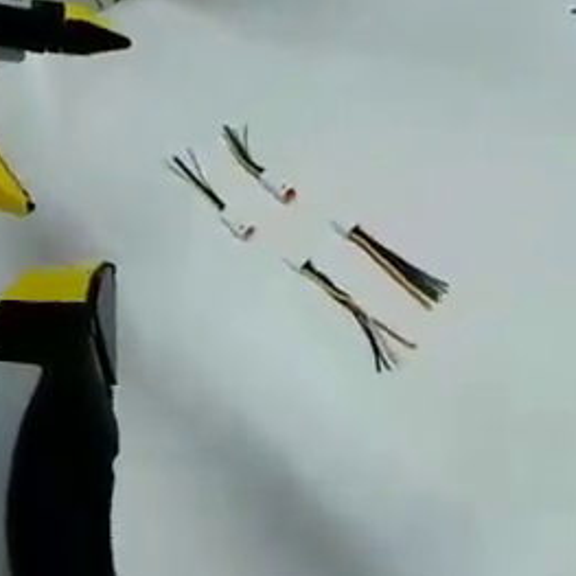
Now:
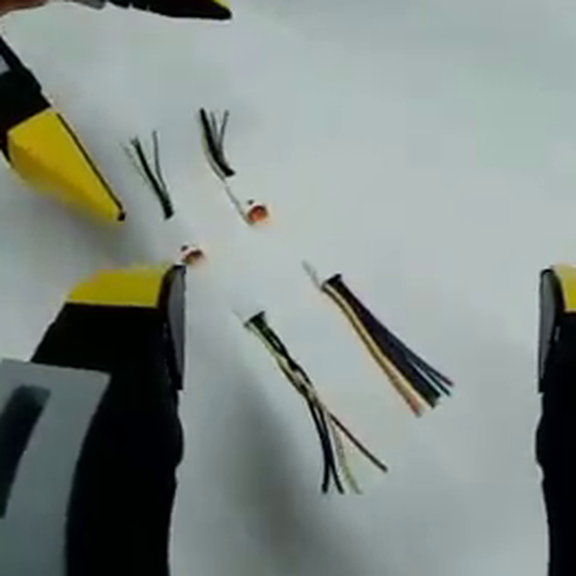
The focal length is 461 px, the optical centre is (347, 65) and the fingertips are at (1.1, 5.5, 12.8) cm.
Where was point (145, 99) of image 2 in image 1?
[172, 123]
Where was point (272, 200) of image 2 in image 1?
[296, 183]
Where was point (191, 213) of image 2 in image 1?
[238, 202]
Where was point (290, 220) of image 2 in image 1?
[314, 193]
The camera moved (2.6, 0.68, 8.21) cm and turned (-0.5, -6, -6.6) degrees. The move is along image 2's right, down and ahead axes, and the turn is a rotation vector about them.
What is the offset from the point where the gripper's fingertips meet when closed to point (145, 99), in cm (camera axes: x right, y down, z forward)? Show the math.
Match in image 1: (172, 123)
Lens distortion: large, but it mostly cancels out here
Without the rotation = (172, 123) rotated by (0.5, 6, 6.6) degrees = (220, 100)
Shift in x = 220 - 145 = 75 px
Pixels from centre = 220 - 347 = -127 px
Depth = (focal length × move right - pixels from centre × move ahead) / shift = (461 × 2.6 - (-127) × 8.21) / 75 = (1198.6 - (-1042.67)) / 75 = 2241.27 / 75 = 29.9 cm
Right of the camera ≈ -14.0 cm
Down from the camera ≈ 2.4 cm
Offset = (right, down, depth) - fingertips = (-14.0, 2.4, 29.9) - (1.1, 5.5, 12.8) = (-15.1, -3.1, 17.1) cm
Between the fingers? no
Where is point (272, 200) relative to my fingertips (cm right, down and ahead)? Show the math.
Match in image 1: (296, 183)
Lens distortion: small
Without the rotation = (296, 183) rotated by (0.5, 6, 6.6) degrees = (332, 174)
Shift in x = 332 - 272 = 60 px
Pixels from centre = 332 - 347 = -15 px
Depth = (focal length × move right - pixels from centre × move ahead) / shift = (461 × 2.6 - (-15) × 8.21) / 60 = (1198.6 - (-123.15)) / 60 = 1321.75 / 60 = 22.0 cm
Right of the camera ≈ -3.7 cm
Down from the camera ≈ 6.7 cm
Offset = (right, down, depth) - fingertips = (-3.7, 6.7, 22.0) - (1.1, 5.5, 12.8) = (-4.8, 1.2, 9.2) cm
Between the fingers? no
